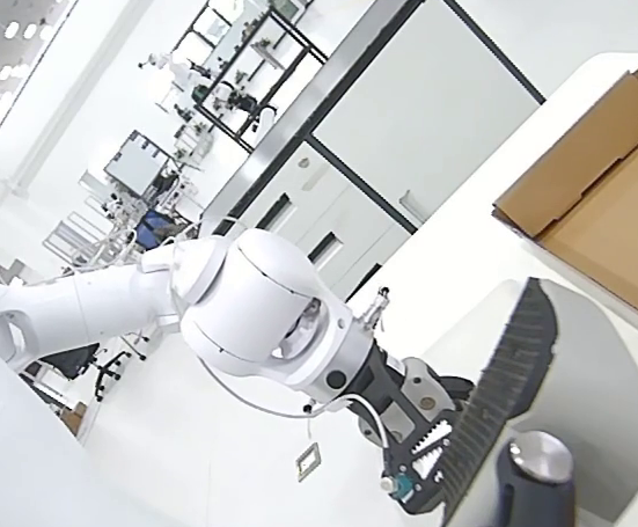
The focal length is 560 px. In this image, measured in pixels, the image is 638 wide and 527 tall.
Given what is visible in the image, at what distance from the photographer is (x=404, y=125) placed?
1144 millimetres

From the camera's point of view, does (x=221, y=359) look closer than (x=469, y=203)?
Yes

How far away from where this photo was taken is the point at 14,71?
5.68 m

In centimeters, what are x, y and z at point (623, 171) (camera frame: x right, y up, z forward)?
(33.9, 10.2, 66.9)

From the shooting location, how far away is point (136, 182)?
18.033 feet

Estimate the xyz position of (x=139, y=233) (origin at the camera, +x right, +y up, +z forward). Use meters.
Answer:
(-1.298, 0.202, 3.828)

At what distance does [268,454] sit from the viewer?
8.152 feet

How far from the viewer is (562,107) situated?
872mm

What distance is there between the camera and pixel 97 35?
5680mm

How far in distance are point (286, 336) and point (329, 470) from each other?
1763mm

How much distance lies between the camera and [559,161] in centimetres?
68.5

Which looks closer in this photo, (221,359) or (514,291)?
(221,359)

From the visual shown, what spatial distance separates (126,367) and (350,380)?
444.1cm

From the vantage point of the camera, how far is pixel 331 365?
0.42m

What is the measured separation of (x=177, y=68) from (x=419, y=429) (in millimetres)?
5606

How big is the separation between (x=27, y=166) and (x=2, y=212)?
0.58 metres

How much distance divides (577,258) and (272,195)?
643 mm

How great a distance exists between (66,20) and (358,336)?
6.37 meters

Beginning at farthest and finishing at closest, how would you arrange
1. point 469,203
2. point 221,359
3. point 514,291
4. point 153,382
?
point 153,382, point 469,203, point 514,291, point 221,359

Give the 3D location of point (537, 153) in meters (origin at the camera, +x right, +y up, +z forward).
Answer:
(0.305, 0.154, 0.840)

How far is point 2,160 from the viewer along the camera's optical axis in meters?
5.75

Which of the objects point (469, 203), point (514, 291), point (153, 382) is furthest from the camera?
point (153, 382)

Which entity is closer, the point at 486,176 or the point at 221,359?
the point at 221,359
